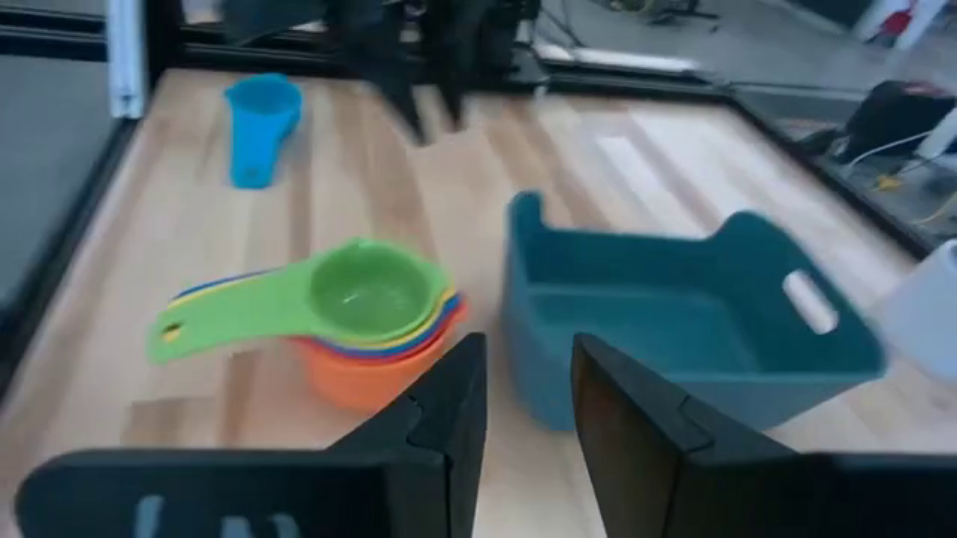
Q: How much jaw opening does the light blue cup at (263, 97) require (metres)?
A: 0.048
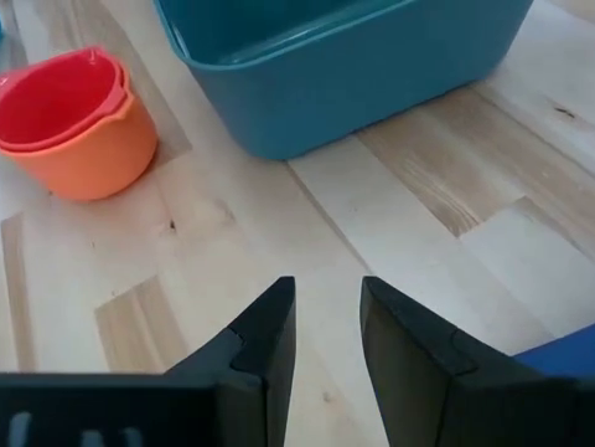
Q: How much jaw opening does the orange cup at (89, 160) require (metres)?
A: 0.102
